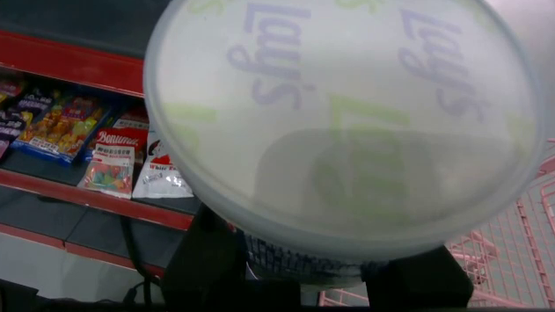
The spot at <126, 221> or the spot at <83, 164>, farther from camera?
spot at <126, 221>
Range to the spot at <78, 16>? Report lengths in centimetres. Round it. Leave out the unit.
34
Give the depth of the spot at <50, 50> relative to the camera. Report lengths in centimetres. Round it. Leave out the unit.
31
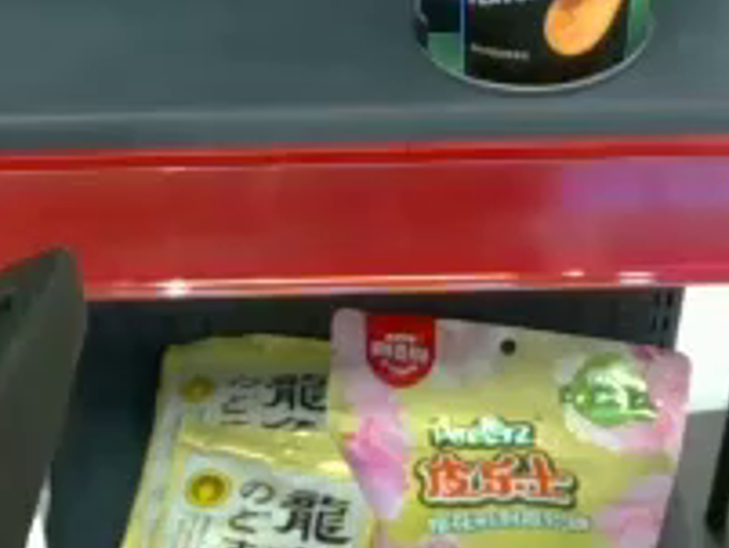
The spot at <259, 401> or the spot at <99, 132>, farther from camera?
spot at <259, 401>
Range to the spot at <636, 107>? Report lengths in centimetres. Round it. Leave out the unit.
30
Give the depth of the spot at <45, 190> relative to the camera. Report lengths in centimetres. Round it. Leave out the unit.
32
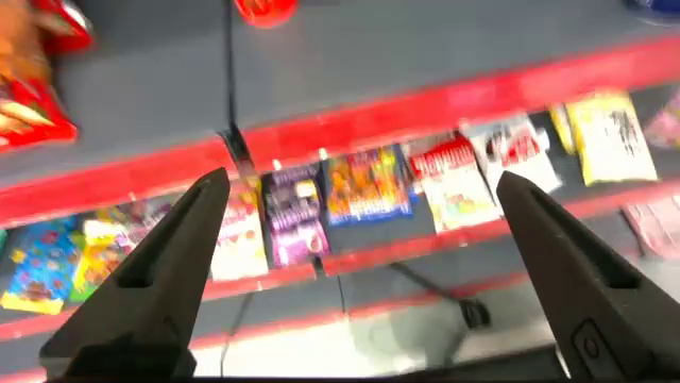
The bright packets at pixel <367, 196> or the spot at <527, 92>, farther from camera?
bright packets at pixel <367, 196>
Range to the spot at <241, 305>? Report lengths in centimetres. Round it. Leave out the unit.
102
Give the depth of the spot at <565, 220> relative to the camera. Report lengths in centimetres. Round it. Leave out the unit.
10
